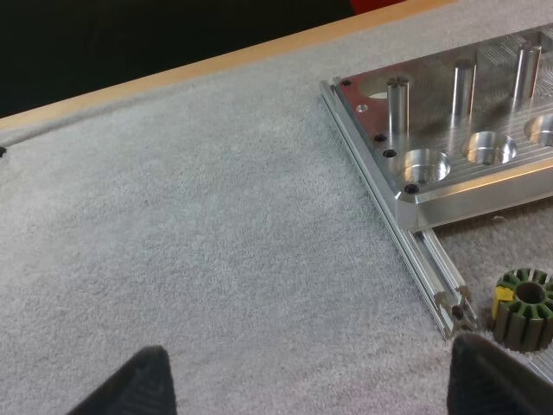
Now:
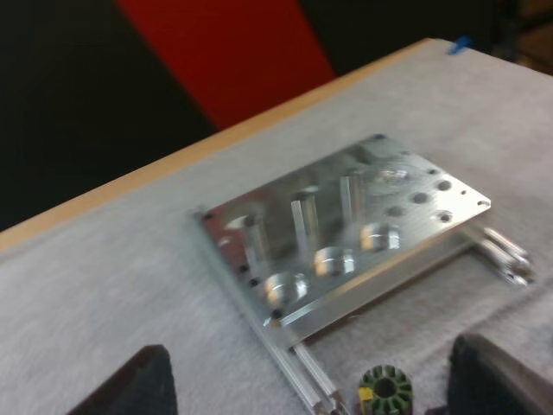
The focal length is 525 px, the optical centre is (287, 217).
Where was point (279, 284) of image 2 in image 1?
[418, 164]
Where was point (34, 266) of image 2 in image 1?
[162, 112]
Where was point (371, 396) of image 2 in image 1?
[510, 297]
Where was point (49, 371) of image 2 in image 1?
[163, 209]
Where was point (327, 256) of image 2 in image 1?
[481, 143]
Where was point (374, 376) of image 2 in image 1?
[518, 278]
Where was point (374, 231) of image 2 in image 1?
[545, 125]
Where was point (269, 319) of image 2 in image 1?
[400, 193]
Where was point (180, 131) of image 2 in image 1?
[322, 15]
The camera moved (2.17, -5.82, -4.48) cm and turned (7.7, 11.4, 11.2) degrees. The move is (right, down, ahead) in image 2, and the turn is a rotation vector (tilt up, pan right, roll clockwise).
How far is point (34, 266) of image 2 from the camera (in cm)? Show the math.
Same point in image 1: (162, 112)
Lens distortion: small
Corrected for the turn = (162, 112) rotated by (-7.7, -11.4, -11.2) degrees = (35, 217)
Parallax in y = 217 − 266 = -49 px
Pixels from centre = 217 − 217 = 0 px
Depth = (focal length × move down − pixels from centre × move ahead) ÷ parallax = (525 × (-5.82) − 0 × (-4.48)) ÷ (-49) = (-3055.5 − 0) ÷ (-49) = -3055.5 ÷ (-49) = 62.4 cm
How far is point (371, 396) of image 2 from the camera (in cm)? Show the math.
Same point in image 1: (510, 297)
Lens distortion: small
Corrected for the turn = (510, 297) rotated by (-7.7, -11.4, -11.2) degrees = (416, 330)
Parallax in y = 330 − 396 = -66 px
Pixels from centre = 330 − 217 = 113 px
Depth = (focal length × move down − pixels from centre × move ahead) ÷ parallax = (525 × (-5.82) − 113 × (-4.48)) ÷ (-66) = (-3055.5 − (-506.24)) ÷ (-66) = -2549.26 ÷ (-66) = 38.6 cm
